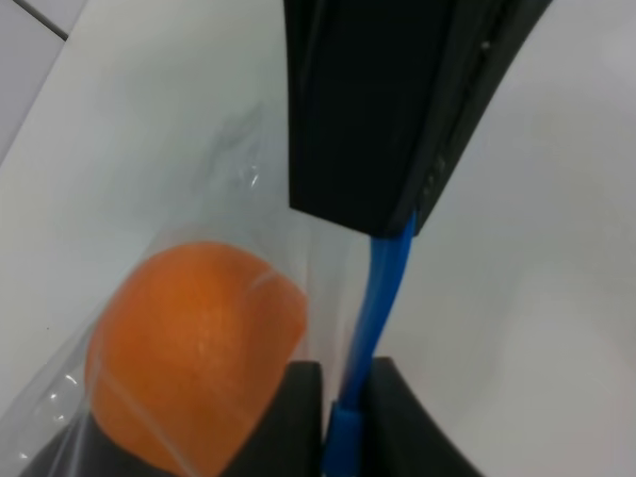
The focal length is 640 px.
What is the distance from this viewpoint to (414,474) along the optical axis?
0.271 ft

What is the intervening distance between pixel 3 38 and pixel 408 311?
0.353m

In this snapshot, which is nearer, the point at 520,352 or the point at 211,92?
the point at 520,352

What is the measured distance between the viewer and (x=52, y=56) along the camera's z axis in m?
0.490

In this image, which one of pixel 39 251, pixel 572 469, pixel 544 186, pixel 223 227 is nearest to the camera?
pixel 572 469

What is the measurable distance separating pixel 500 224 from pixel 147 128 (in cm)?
24.2

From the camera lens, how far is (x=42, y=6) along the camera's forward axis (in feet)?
1.567

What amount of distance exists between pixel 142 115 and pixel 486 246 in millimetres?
252

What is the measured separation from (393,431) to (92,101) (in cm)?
41.7

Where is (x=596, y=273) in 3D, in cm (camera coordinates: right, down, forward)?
(10.4, 1.3, 24.1)

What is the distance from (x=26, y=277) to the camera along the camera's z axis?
407 millimetres

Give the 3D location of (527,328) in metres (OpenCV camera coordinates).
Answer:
(0.080, 0.034, 0.246)

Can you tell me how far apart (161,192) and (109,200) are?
4.3cm

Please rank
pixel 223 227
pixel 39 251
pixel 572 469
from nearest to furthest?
1. pixel 572 469
2. pixel 223 227
3. pixel 39 251

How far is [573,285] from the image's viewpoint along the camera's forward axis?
0.799 ft

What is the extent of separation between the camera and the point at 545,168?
268mm

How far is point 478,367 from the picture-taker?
0.249 m

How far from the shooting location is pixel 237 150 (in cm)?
36.3

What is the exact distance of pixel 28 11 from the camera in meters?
0.469

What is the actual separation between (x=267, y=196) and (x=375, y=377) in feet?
0.763

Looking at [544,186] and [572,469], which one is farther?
[544,186]

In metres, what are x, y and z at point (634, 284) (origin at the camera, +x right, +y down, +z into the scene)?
(0.114, 0.017, 0.233)

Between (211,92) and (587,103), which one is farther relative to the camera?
(211,92)
